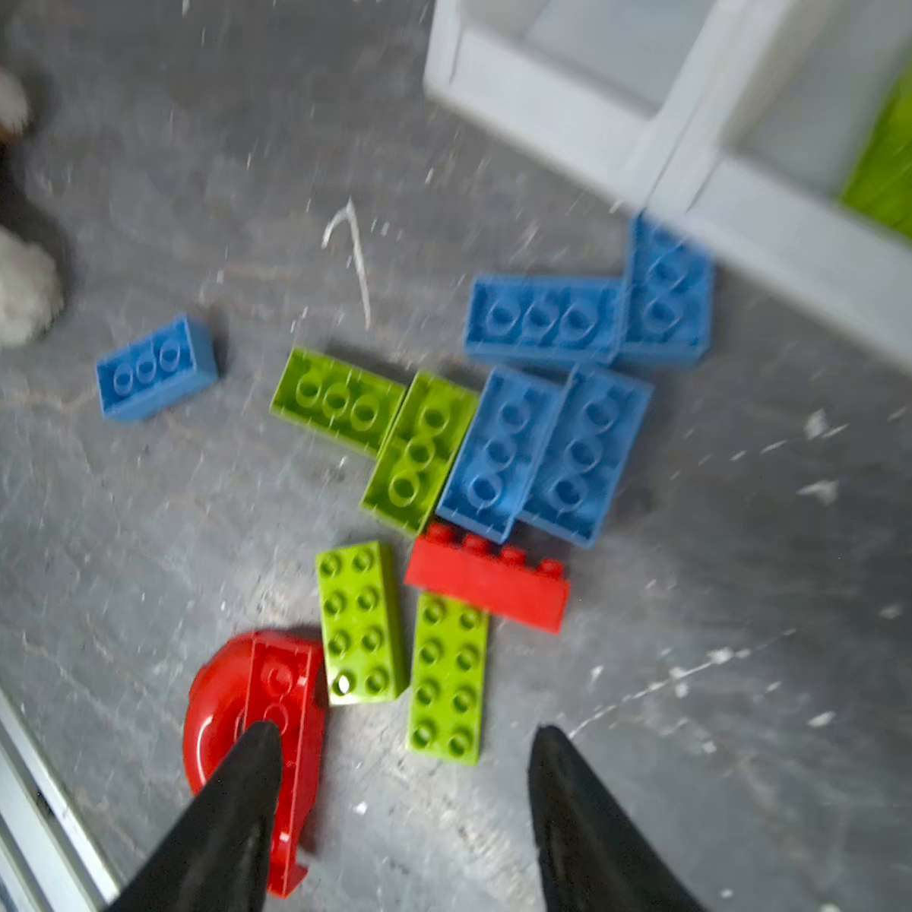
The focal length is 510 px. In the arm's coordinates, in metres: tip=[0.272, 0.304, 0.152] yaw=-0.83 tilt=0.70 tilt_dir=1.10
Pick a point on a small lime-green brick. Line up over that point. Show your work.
Small lime-green brick: pixel (363, 644)
Going straight down, the gripper lands at: (487, 636)
Offset right in the image ≈ -0.052 m
Offset up in the image ≈ -0.004 m
Image right, in the arm's axes = (cos(yaw), sin(yaw)) = (cos(-0.83), sin(-0.83)) = (0.675, -0.738)
Image up, in the arm's axes = (-sin(yaw), cos(yaw)) = (0.738, 0.675)
Move = offset right * image right + offset up * image up = -0.052 * (0.675, -0.738) + (-0.004) * (0.738, 0.675) = (-0.038, 0.036) m
New position = tip + move = (0.272, 0.304) + (-0.038, 0.036) = (0.234, 0.340) m
Distance to move = sqrt((-0.038)^2 + 0.036^2) = 0.052 m
Lined up before the move (within 0.02 m)? 0.052 >= 0.02, so no
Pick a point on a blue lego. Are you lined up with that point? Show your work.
Blue lego: pixel (490, 479)
Going straight down, the gripper lands at: (487, 636)
Offset right in the image ≈ 0.005 m
Offset up in the image ≈ 0.062 m
Image right, in the arm's axes = (cos(yaw), sin(yaw)) = (cos(-0.83), sin(-0.83)) = (0.675, -0.738)
Image up, in the arm's axes = (-sin(yaw), cos(yaw)) = (0.738, 0.675)
Move = offset right * image right + offset up * image up = 0.005 * (0.675, -0.738) + 0.062 * (0.738, 0.675) = (0.049, 0.038) m
New position = tip + move = (0.272, 0.304) + (0.049, 0.038) = (0.321, 0.342) m
Distance to move = sqrt(0.049^2 + 0.038^2) = 0.062 m
Lined up (within 0.02 m)? 0.062 >= 0.02, so no
